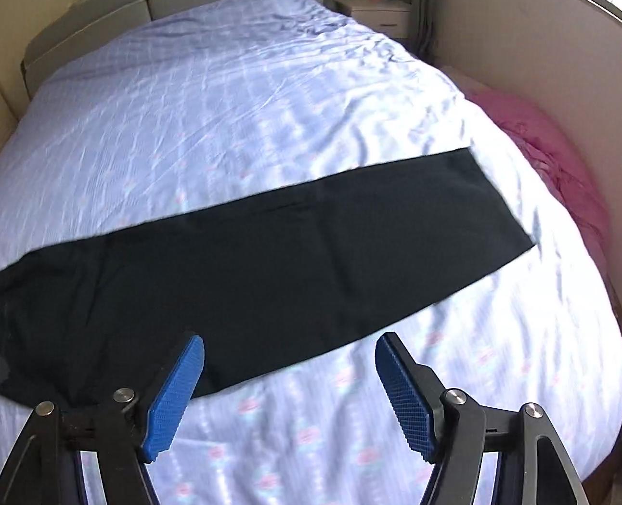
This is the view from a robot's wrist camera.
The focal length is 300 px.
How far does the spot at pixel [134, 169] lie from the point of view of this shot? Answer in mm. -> 463 mm
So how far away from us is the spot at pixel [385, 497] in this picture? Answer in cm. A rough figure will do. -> 21 cm
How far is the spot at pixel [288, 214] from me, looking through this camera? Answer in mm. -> 384 mm
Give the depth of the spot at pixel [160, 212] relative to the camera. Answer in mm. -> 404 mm
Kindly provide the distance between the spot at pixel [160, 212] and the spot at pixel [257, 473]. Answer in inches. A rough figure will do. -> 15 in
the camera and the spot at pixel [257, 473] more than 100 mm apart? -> Yep
